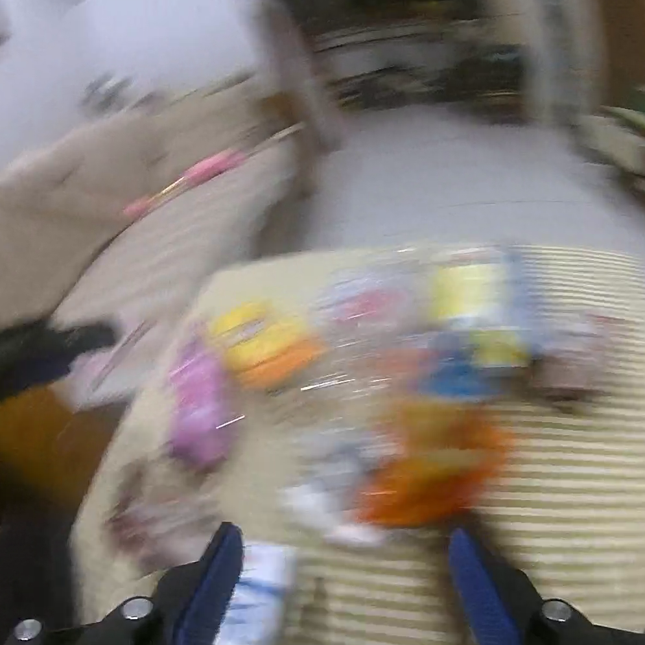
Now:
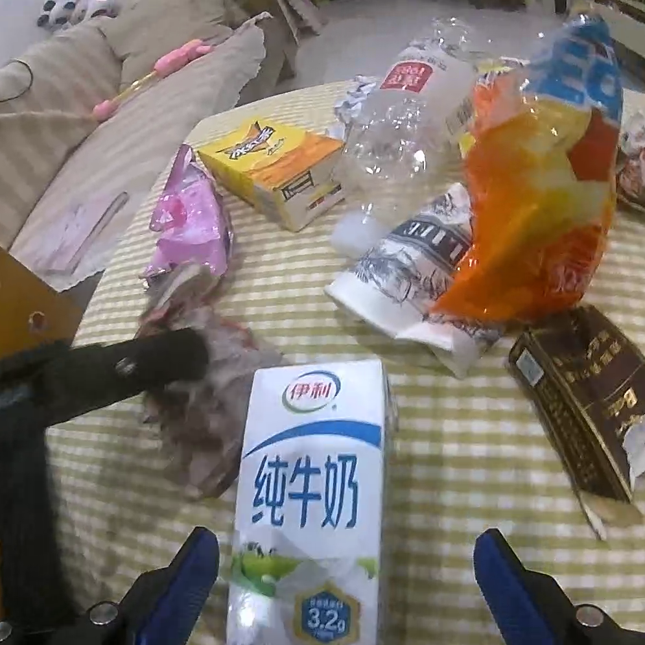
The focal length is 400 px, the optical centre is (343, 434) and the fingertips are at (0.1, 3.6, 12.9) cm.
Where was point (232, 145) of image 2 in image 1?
[235, 326]
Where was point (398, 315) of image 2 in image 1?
[333, 519]
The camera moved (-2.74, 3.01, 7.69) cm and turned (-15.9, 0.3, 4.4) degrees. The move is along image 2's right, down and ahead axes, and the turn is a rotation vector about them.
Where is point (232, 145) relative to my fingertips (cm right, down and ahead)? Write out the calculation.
In image 1: (235, 326)
Lens distortion: too large to triangulate
Depth ≈ 21.2 cm
Right of the camera ≈ -7.6 cm
Down from the camera ≈ -19.7 cm
From the fingertips = (right, down, depth) - fingertips = (-7.6, -19.7, 21.2) - (0.1, 3.6, 12.9) = (-7.7, -23.3, 8.3) cm
Would closing now pinch that exact spot? no
